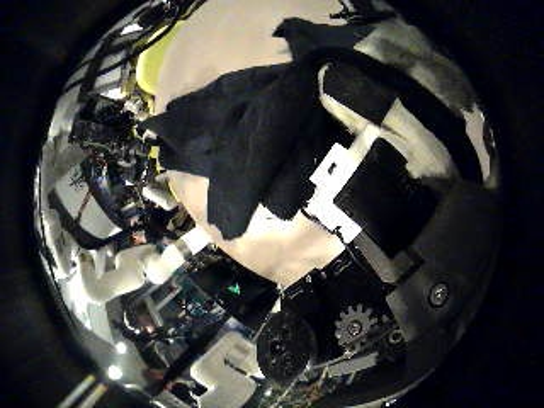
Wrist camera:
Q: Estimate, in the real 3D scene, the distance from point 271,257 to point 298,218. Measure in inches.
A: 5.6 in
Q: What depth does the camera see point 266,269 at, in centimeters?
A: 32.5 cm
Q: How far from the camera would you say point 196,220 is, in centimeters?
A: 43.3 cm
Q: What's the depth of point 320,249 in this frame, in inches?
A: 8.1 in
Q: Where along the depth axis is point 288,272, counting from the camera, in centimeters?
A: 28.2 cm
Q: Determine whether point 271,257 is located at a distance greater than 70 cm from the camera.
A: No
